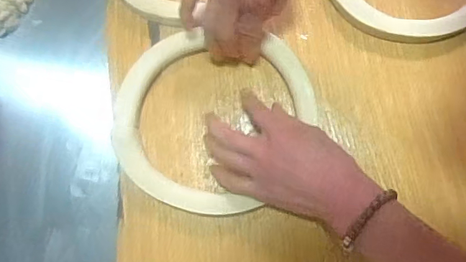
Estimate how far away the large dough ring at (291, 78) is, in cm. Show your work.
Opposite edges: (112, 123), (318, 123)
Actual size ≈ 20.6 cm
Size in pixels = 318 − 112 = 206 px
Focal length ≈ 440 px
Distance = focal length × actual size / size in pixels = 440 × 20.6 / 206 = 44.0 cm
